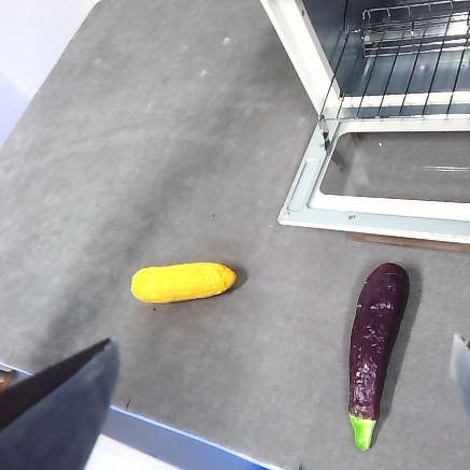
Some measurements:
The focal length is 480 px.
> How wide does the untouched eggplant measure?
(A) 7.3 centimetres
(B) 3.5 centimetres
(B) 3.5 centimetres
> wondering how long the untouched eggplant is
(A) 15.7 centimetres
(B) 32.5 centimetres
(A) 15.7 centimetres
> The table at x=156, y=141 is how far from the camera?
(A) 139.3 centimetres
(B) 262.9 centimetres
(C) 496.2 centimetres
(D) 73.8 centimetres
(D) 73.8 centimetres
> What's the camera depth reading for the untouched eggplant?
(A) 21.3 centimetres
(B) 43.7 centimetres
(B) 43.7 centimetres
